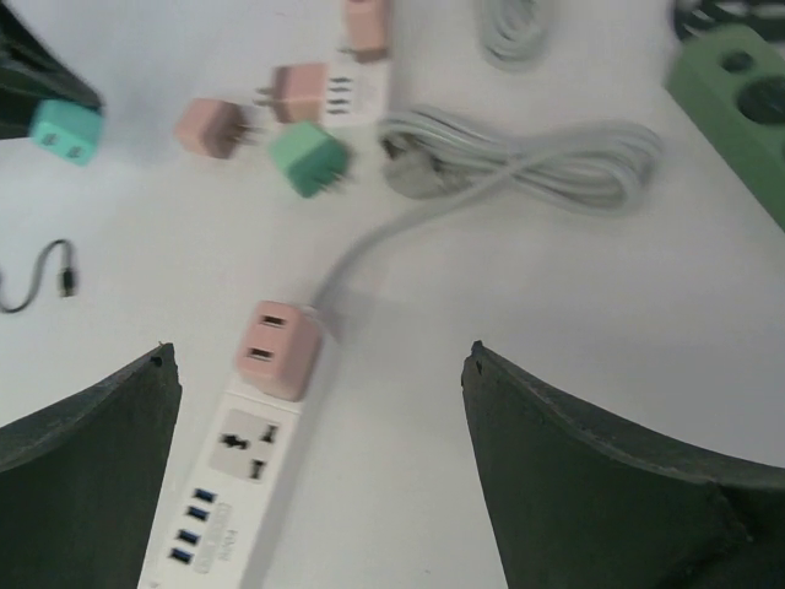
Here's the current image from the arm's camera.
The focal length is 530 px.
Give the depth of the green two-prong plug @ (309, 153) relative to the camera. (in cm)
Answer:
37.3
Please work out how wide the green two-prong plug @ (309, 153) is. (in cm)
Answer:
4.3
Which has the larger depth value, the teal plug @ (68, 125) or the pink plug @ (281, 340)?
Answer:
teal plug
